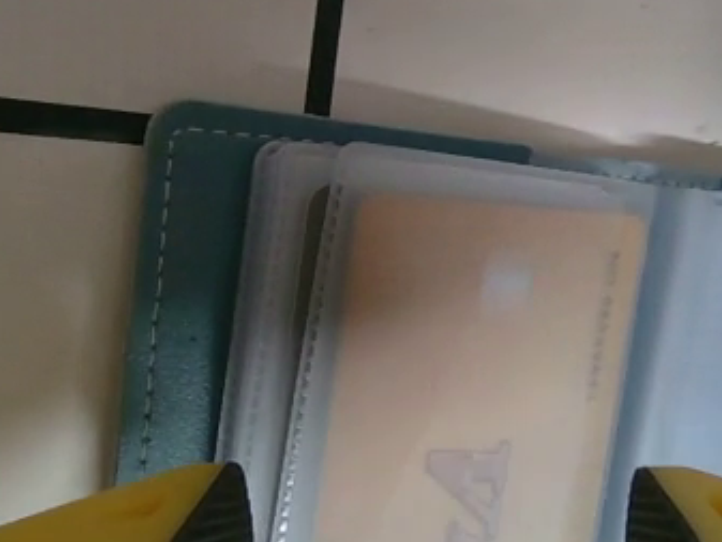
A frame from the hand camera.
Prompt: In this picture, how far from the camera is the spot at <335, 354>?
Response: 11.2 cm

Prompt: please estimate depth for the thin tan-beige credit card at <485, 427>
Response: 12.7 cm

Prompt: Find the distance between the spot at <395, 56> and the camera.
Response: 11.9 cm

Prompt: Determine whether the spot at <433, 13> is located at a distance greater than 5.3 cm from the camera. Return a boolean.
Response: True

